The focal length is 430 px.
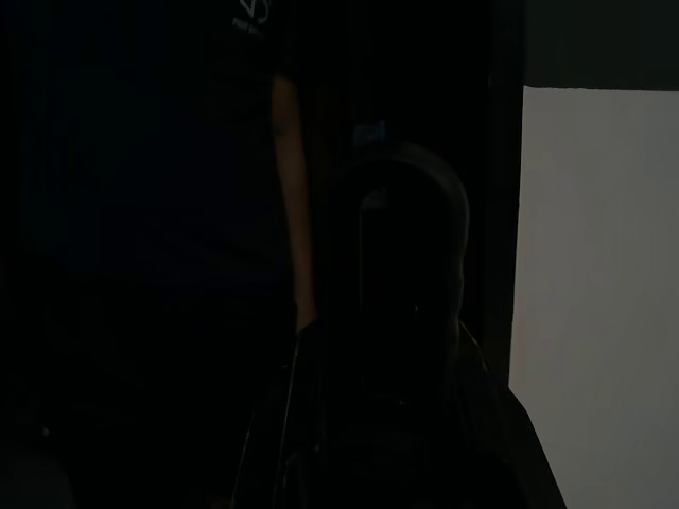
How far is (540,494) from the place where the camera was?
0.061 m

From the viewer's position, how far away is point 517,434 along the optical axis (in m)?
0.067

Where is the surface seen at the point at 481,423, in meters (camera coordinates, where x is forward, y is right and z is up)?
(0.068, 0.023, -0.028)

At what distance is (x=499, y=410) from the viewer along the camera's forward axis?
0.070 m

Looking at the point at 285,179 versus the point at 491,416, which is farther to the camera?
the point at 285,179

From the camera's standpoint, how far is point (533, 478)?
61mm

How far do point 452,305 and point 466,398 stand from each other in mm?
15

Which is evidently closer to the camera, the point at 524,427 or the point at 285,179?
the point at 524,427

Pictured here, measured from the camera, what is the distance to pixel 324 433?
0.231 ft

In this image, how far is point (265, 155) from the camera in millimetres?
580

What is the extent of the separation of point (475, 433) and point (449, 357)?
13 millimetres

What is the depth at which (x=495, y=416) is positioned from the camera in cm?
6.9

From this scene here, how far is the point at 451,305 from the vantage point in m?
0.072

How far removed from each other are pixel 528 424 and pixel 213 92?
1.754ft

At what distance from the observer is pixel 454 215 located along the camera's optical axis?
67 mm

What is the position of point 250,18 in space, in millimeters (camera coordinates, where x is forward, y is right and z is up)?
(525, -103, 281)

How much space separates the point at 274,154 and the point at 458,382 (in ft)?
1.795

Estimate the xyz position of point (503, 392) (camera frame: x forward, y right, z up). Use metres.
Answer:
(0.073, 0.028, -0.024)
